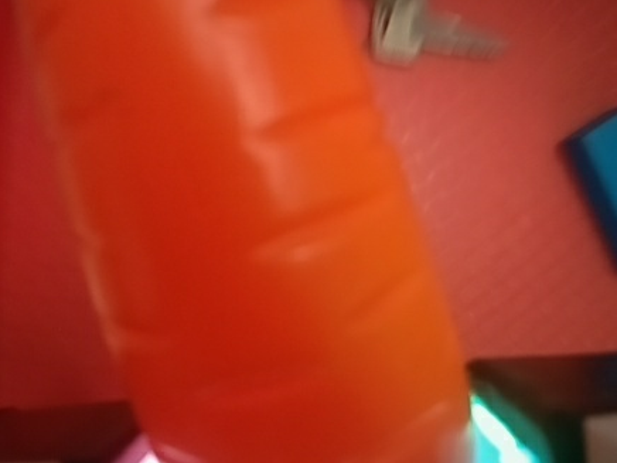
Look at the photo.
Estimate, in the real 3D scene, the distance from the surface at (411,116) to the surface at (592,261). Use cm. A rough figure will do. About 9 centimeters apart.
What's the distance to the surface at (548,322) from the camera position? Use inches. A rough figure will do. The depth is 7 inches.
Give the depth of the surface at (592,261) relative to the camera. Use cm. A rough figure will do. Estimated at 17 centimeters.
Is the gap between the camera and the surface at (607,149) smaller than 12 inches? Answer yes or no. Yes
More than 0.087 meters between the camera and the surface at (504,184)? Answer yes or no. Yes
